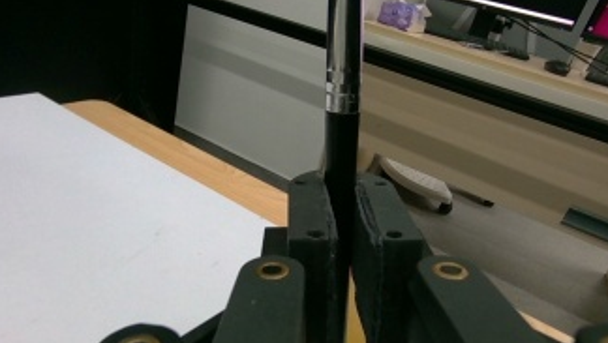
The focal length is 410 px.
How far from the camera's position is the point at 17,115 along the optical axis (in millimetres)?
512

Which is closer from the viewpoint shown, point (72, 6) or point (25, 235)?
point (25, 235)

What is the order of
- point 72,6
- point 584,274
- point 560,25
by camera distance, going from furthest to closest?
1. point 584,274
2. point 560,25
3. point 72,6

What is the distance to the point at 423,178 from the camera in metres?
1.864

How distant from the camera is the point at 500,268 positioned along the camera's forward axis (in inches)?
61.90

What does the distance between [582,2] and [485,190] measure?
27.48 inches

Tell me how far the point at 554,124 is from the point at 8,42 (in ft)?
4.642

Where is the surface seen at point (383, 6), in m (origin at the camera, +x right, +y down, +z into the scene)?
(0.268, -0.553, 1.378)

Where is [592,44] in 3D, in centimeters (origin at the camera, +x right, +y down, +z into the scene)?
(98.2, -43.5, 139.2)

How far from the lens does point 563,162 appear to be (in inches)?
46.26

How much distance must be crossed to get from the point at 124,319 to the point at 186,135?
1.715 meters

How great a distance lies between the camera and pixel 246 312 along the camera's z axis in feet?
0.196

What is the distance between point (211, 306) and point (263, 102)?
1395mm

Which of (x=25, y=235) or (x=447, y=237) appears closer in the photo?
(x=25, y=235)

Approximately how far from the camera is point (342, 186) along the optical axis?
3.15 inches

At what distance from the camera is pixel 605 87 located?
119.5cm

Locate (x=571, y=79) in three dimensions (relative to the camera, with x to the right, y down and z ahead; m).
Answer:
(0.784, -0.269, 1.195)

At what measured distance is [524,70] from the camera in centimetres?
114.8

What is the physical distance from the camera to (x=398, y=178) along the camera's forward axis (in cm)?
192.1

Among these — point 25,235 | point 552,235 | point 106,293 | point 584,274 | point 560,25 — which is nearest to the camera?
point 106,293

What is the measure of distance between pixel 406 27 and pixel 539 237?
3.958ft

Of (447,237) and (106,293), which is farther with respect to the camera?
(447,237)

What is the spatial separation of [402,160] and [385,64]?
485 millimetres
